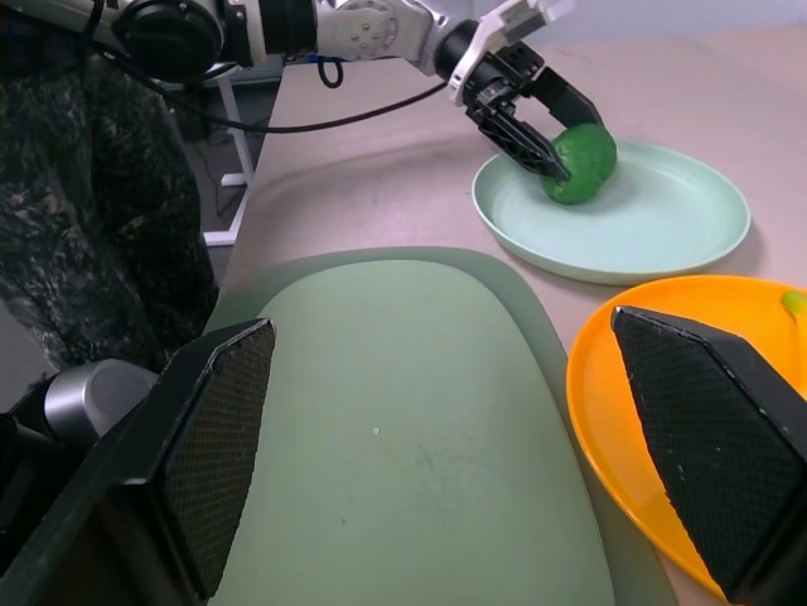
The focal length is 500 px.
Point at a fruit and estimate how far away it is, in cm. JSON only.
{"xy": [586, 145], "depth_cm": 37.2}
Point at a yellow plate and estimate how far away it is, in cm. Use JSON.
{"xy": [744, 306], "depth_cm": 28.1}
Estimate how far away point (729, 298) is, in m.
0.28
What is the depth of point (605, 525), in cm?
20.4
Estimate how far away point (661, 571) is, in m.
0.19
